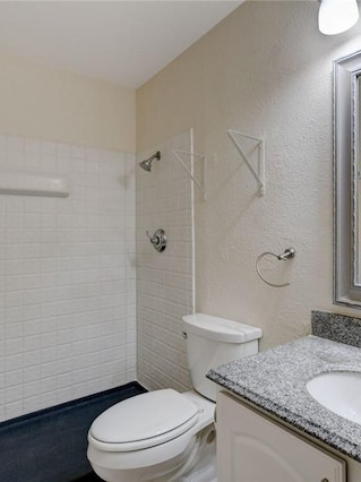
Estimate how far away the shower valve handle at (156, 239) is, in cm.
215.6
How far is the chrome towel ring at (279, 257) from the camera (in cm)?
138.9
